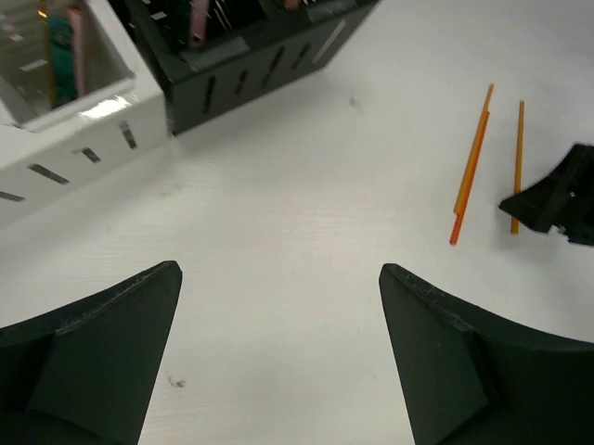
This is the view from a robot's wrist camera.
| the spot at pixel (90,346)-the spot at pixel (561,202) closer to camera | spot at pixel (90,346) |
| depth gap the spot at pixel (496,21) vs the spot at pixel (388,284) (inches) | 14 |
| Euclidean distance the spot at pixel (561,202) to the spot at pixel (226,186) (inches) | 14 |
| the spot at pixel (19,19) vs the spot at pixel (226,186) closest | spot at pixel (19,19) |
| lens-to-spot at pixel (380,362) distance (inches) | 16 |
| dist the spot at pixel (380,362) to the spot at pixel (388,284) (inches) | 12 |
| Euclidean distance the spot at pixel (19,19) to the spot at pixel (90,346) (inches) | 10 |
